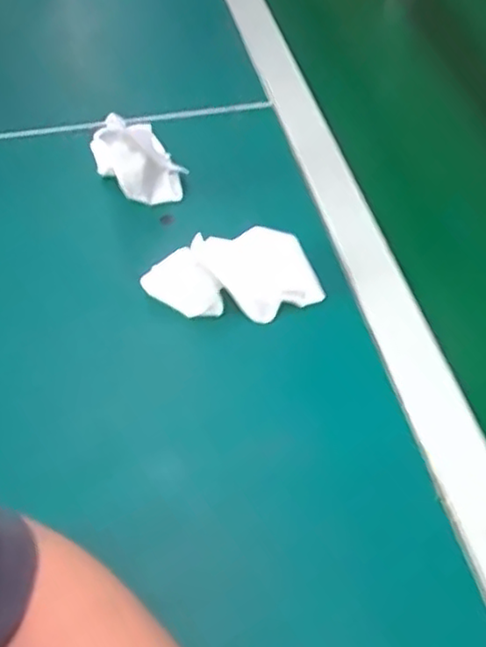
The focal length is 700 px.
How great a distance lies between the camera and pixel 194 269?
19.73 inches

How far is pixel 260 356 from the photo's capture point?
0.50m

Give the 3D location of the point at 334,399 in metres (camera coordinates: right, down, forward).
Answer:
(0.063, 0.052, 0.479)

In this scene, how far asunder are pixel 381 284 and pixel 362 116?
112.5cm

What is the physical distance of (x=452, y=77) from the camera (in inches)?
56.90

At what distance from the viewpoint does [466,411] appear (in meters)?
0.47

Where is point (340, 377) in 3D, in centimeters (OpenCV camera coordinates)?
(6.9, 3.8, 48.9)

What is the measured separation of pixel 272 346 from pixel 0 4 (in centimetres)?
53.1

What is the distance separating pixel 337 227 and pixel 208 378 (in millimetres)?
190

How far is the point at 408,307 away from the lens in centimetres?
53.0

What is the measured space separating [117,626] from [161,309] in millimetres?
253

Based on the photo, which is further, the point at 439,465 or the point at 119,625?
the point at 439,465

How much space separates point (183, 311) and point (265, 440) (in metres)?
0.12

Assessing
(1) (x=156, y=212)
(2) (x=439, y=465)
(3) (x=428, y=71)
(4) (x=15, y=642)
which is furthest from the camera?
(3) (x=428, y=71)

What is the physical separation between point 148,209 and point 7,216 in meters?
0.11

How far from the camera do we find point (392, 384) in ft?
1.58

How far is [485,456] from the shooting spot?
0.45 m

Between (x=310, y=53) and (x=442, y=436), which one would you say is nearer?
(x=442, y=436)

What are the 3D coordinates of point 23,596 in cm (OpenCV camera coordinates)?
(-9.8, 12.2, 31.2)

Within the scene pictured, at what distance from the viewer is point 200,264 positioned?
49.9cm

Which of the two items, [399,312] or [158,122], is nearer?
[399,312]

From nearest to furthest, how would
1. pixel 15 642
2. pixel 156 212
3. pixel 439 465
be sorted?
pixel 15 642 < pixel 439 465 < pixel 156 212

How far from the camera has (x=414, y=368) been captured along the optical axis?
0.49 m
